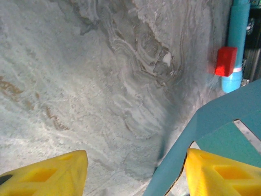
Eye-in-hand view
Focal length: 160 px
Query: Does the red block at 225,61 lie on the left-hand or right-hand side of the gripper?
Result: right
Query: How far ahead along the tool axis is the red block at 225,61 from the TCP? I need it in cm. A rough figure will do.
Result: 29 cm
